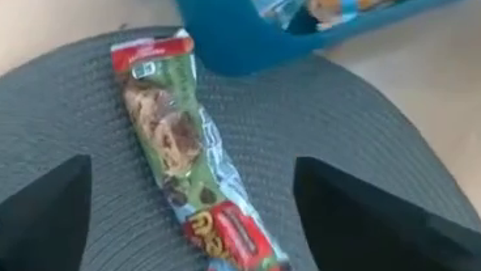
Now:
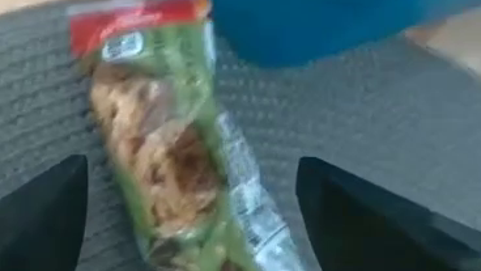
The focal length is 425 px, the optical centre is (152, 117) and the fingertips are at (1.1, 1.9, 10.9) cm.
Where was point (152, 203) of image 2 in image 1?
[164, 157]
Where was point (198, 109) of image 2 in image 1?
[187, 105]
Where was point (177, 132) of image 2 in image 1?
[176, 119]
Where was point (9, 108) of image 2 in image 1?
[72, 104]
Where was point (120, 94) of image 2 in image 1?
[143, 97]
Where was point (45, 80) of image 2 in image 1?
[92, 87]
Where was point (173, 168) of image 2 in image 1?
[174, 138]
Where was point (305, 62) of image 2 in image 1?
[250, 73]
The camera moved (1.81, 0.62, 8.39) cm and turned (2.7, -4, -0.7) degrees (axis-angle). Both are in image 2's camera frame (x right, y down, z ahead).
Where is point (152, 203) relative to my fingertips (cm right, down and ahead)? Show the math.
In image 1: (164, 157)
Lens distortion: small
Without the rotation = (164, 157) rotated by (-2.7, 4, 0.7) degrees = (193, 178)
Parallax in x = 193 - 152 = 41 px
Pixels from centre = 193 - 152 = 41 px
Depth = (focal length * move right - pixels from centre * move ahead) / parallax = (425 * 1.81 - 41 * 8.39) / 41 = (769.25 - 343.99) / 41 = 425.26 / 41 = 10.4 cm
Right of the camera = (x - centre x) * depth / focal length = (152 - 152) * 10.4 / 425 = 0.0 cm
Down from the camera = (y - centre y) * depth / focal length = (203 - 117) * 10.4 / 425 = 2.1 cm
From the fingertips = (right, down, depth) - fingertips = (0.0, 2.1, 10.4) - (1.1, 1.9, 10.9) = (-1.1, 0.2, -0.5) cm
If I closed now, would that point be between the fingertips? yes
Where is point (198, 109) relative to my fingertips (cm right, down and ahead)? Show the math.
In image 1: (187, 105)
Lens distortion: small, but the point shifts too little to triangulate reliably
Estimated depth ~ 10.7 cm
Right of the camera = (x - centre x) * depth / focal length = (198 - 152) * 10.7 / 425 = 1.2 cm
Down from the camera = (y - centre y) * depth / focal length = (109 - 117) * 10.7 / 425 = -0.2 cm
From the fingertips = (right, down, depth) - fingertips = (1.2, -0.2, 10.7) - (1.1, 1.9, 10.9) = (0.1, -2.1, -0.2) cm
If I closed now, would that point be between the fingertips? no
